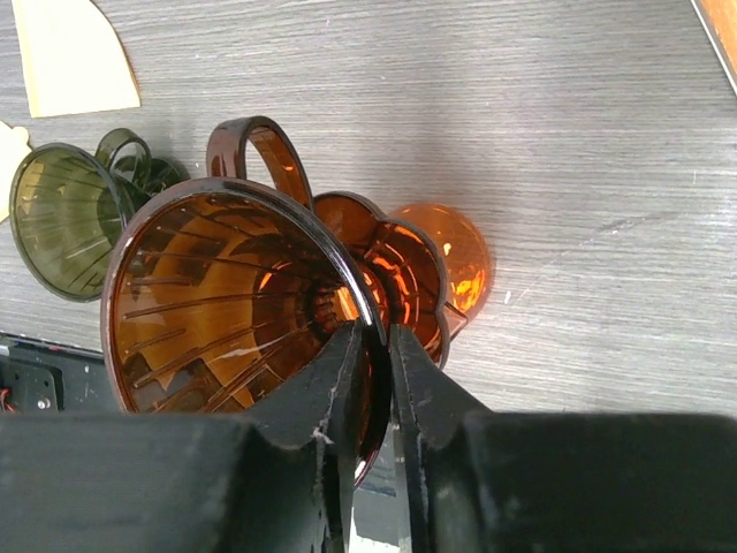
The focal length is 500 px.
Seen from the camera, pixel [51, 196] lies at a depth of 0.363 m.
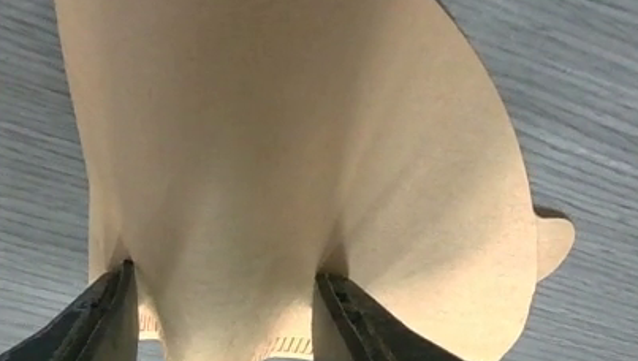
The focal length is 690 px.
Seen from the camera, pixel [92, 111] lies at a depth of 0.114 m.
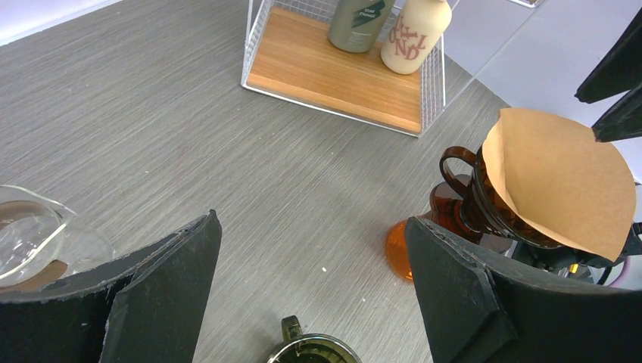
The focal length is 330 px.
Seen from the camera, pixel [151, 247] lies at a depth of 0.103 m.
